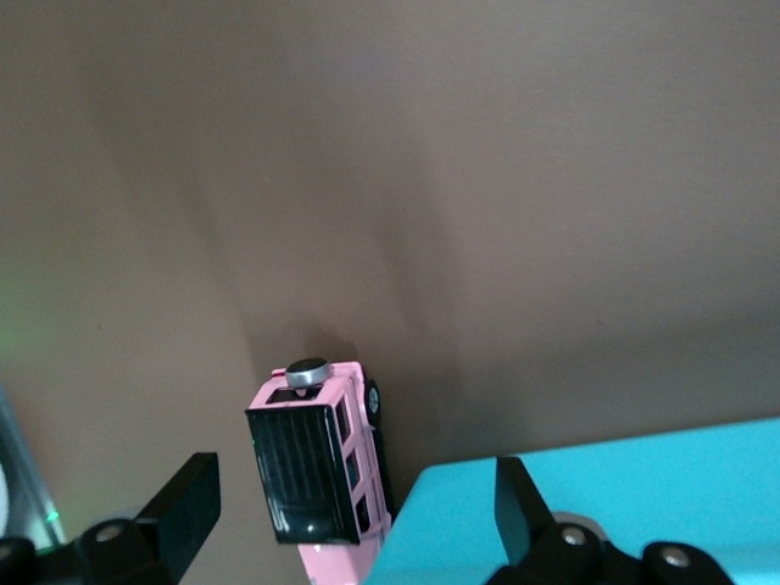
Operator: How far does the hand need to go straight ahead to be even with the pink jeep toy located at (319, 462)? Use cm. No need to be exact. Answer in a sentence.
Robot: Along the tool axis, the pink jeep toy located at (319, 462) sits beyond the tool tip by 3 centimeters.
Operator: Should the end effector go left or right so it's aligned with the pink jeep toy located at (319, 462)? Answer in a sentence.
Robot: Relative to the end effector, the pink jeep toy located at (319, 462) falls on the left.
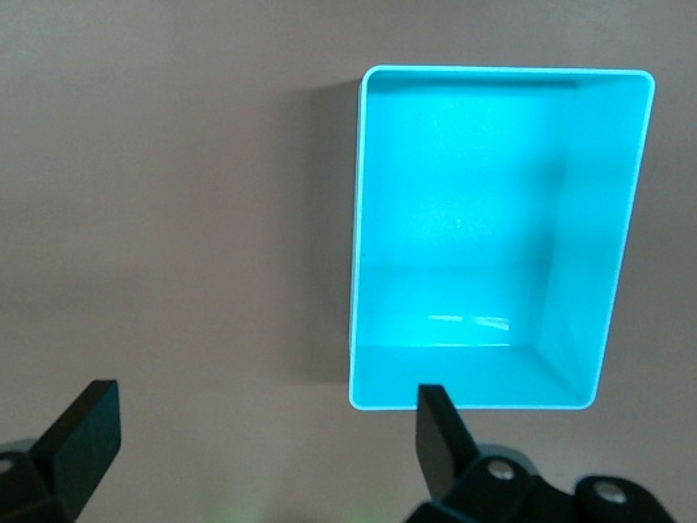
Operator: How far does the hand need to go straight ahead to be even with the bin located at (603, 237)? Use cm. No need to be exact. Answer in a sentence.
Robot: Along the tool axis, the bin located at (603, 237) sits beyond the tool tip by 31 centimeters.
Operator: Should the end effector go left or right so it's aligned with the bin located at (603, 237)? Answer in a sentence.
Robot: Relative to the end effector, the bin located at (603, 237) falls on the right.
